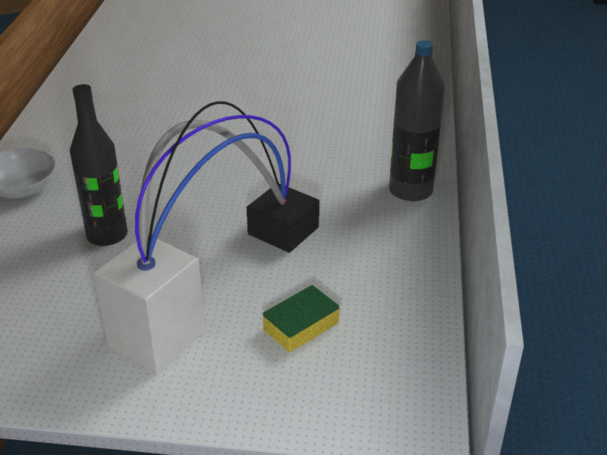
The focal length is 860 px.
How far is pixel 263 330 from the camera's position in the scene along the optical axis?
4.577 ft

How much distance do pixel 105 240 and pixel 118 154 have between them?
308 millimetres

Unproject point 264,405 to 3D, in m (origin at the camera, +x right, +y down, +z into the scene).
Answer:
(-0.058, 0.262, 1.274)

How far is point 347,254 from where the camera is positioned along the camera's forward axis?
1.551 metres

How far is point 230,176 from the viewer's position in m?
1.748

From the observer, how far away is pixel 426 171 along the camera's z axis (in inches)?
64.70

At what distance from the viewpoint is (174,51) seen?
2190mm

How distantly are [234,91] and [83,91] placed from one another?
65.8cm

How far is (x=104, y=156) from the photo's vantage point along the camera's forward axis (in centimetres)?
146.4

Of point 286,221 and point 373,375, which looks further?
point 286,221

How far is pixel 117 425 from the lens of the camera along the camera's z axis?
124.4cm

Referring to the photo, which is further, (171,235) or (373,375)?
(171,235)

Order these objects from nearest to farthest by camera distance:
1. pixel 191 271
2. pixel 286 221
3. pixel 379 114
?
pixel 191 271, pixel 286 221, pixel 379 114

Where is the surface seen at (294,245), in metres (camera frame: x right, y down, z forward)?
(-0.017, 0.032, 1.554)

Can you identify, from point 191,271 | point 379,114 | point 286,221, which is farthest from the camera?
point 379,114

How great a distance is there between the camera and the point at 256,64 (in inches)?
84.17

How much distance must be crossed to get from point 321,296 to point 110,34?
1193 millimetres

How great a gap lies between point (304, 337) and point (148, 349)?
244 mm

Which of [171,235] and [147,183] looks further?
[171,235]

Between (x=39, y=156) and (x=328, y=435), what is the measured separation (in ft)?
2.903

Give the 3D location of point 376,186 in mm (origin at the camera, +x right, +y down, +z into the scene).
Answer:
(146, -81, 1719)

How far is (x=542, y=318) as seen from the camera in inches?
95.66

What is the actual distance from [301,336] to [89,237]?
46.8 cm
